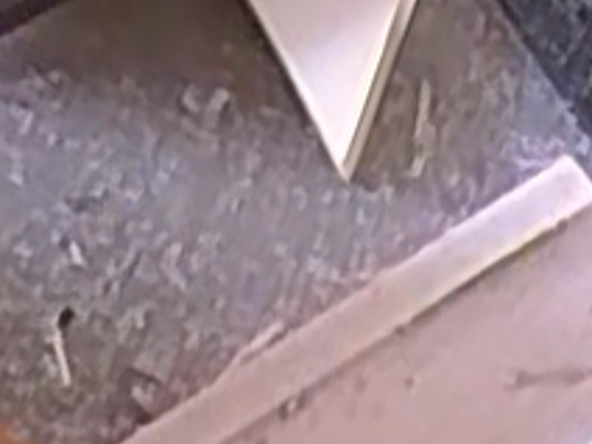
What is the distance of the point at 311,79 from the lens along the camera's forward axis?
56.7 centimetres

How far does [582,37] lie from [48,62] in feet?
0.558

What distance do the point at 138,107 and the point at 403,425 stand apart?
14.7cm

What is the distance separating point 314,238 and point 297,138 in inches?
1.35

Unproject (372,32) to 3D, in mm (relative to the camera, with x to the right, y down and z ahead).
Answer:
(24, -60, 570)

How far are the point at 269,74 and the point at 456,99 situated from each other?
0.060m

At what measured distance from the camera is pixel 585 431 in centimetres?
48.2

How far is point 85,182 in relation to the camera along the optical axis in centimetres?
57.1

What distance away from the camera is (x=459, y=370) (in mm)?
500

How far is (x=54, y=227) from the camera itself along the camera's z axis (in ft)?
1.862

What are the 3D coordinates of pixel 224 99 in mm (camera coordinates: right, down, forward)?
(-22, -39, 574)

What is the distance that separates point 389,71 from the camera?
572 mm

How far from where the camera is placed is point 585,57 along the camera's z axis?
55.5 centimetres

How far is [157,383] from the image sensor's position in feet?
1.802

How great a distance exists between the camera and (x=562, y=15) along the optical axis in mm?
559

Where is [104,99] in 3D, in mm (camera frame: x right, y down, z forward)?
(-60, -39, 582)
